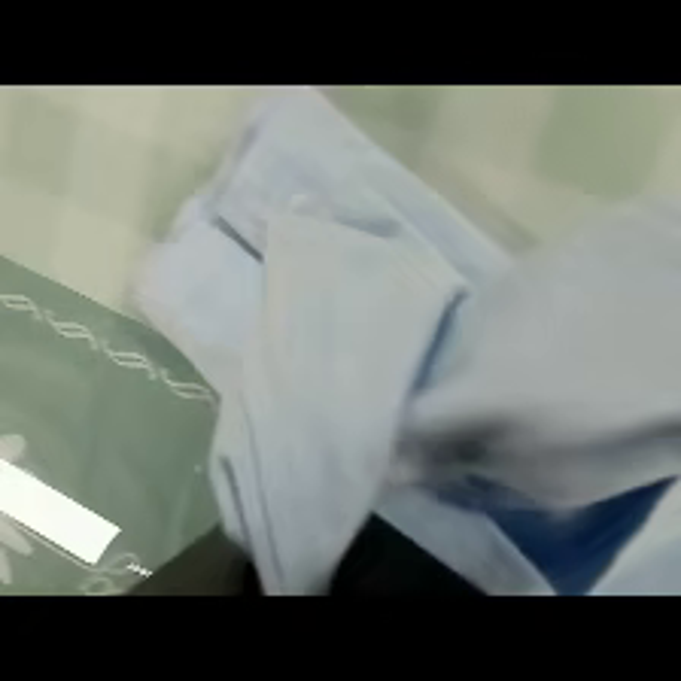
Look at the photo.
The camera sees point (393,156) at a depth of 11 in.
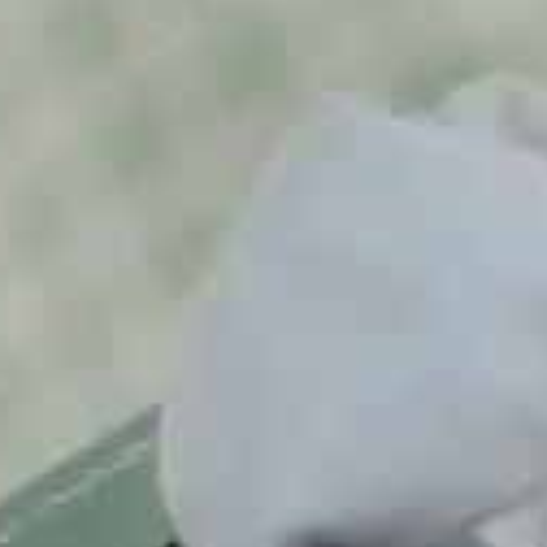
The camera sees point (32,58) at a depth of 24 in.
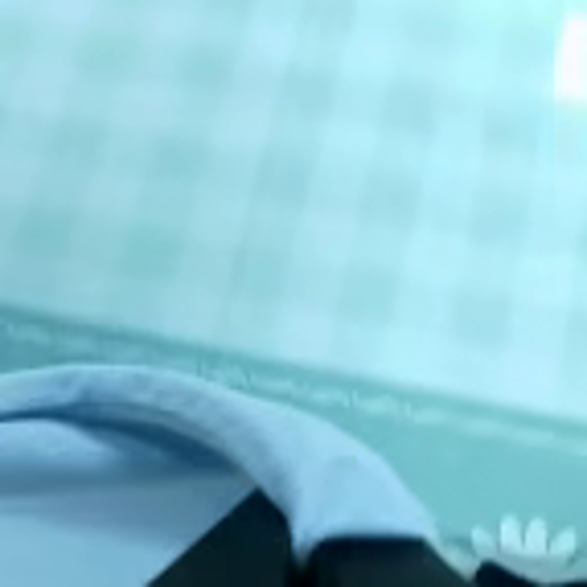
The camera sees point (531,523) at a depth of 24 in.
